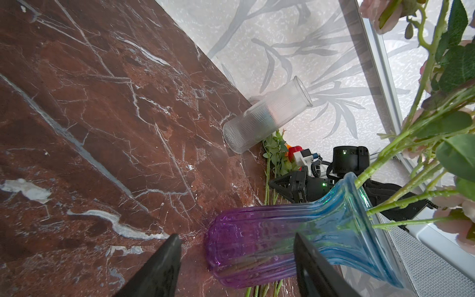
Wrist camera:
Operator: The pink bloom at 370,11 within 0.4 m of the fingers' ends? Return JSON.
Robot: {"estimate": true}
